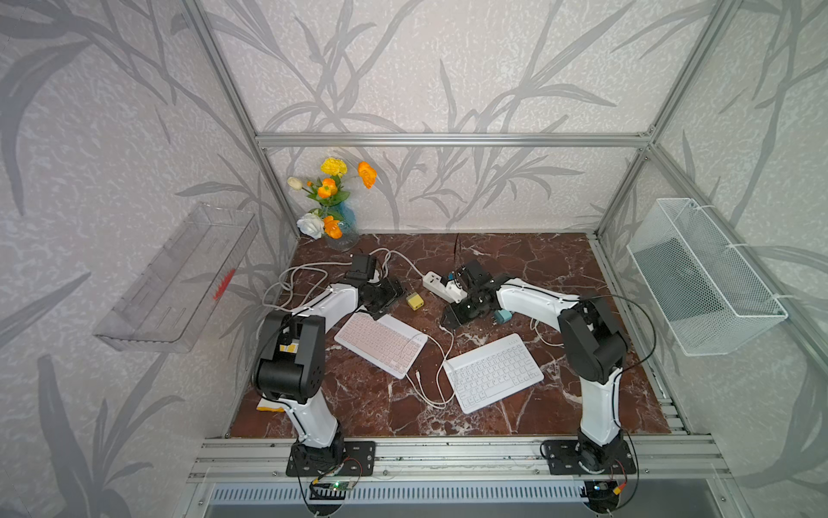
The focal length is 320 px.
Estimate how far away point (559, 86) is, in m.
0.871
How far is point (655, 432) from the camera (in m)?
0.794
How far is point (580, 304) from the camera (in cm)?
56.4
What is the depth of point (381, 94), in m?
0.882
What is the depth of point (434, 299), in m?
1.040
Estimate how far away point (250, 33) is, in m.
0.765
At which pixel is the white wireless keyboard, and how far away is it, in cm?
(487, 374), 87.8 cm
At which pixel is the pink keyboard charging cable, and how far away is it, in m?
(440, 407), 0.821 m
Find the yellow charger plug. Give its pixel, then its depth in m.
(414, 300), 1.016 m
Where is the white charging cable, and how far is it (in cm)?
(536, 329), 95.3 cm
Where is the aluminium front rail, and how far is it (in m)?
(214, 459), 0.766 m
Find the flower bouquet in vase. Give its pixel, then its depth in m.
(334, 222), 0.903 m
